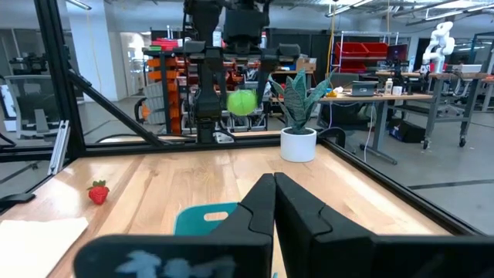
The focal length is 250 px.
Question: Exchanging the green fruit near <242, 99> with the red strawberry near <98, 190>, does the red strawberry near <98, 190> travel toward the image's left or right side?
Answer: right

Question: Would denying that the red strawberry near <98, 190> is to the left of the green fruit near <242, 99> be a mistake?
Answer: yes

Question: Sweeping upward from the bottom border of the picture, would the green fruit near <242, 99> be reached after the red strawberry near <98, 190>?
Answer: yes

